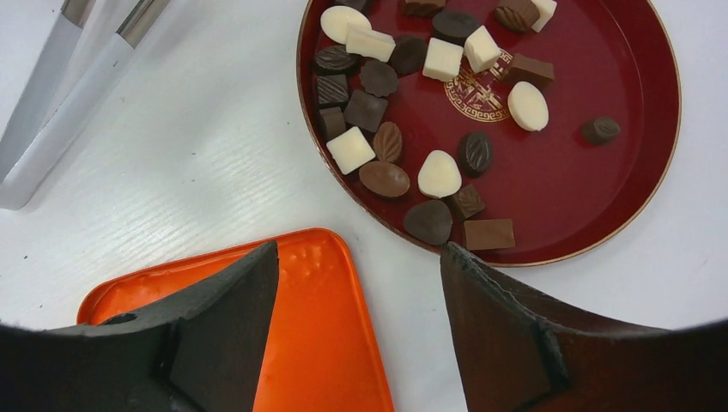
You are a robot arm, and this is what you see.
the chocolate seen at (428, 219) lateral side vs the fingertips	right
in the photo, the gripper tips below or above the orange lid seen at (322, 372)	above
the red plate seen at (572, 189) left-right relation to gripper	right
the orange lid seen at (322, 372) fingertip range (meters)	0.15
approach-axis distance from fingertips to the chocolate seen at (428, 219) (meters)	0.08
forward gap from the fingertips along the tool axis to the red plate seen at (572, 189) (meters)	0.11
